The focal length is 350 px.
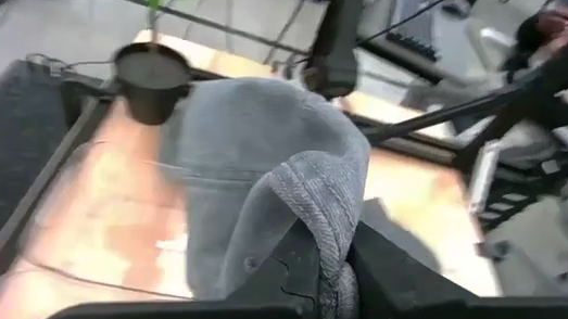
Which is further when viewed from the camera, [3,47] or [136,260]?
[3,47]

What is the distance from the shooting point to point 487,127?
0.71m

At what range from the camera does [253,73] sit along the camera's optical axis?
0.79 metres

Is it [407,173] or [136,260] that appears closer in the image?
[136,260]

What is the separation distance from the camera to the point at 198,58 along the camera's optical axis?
76.8cm

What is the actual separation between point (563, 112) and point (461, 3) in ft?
1.79

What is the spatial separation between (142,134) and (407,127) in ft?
1.67

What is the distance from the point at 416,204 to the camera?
2.242ft

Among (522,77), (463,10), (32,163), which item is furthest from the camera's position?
(463,10)

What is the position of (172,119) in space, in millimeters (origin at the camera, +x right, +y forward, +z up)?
(-191, 606, 68)

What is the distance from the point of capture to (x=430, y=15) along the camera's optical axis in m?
1.13

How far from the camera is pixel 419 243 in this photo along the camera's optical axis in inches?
23.09

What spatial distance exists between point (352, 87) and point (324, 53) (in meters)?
0.08

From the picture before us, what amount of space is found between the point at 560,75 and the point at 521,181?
30.1cm

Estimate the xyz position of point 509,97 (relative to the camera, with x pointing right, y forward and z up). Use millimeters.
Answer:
(422, 646, 117)

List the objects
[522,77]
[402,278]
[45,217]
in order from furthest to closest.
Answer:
[522,77]
[45,217]
[402,278]

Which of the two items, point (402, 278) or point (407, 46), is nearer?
point (402, 278)

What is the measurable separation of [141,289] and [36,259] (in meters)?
0.13

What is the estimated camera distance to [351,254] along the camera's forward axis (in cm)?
8.0

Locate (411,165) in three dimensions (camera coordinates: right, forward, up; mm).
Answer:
(275, 755, -13)

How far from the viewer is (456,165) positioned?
78.8 cm

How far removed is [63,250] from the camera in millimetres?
444

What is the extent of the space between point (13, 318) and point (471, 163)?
32.26 inches
